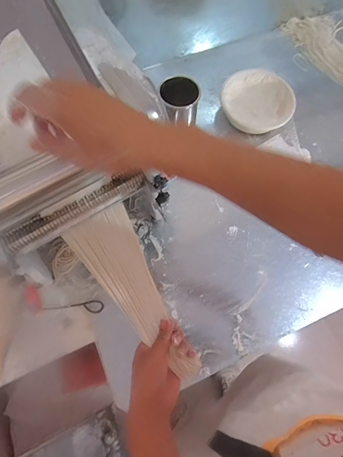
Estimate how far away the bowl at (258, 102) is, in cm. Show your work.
Edge pixels: (220, 102), (296, 102)
Actual span ≈ 20.5 cm
Apparent span = 296 - 220 = 76 px
Focal length ≈ 320 px
Distance from the camera = focal length * actual span / apparent span = 320 * 20.5 / 76 = 86.3 cm
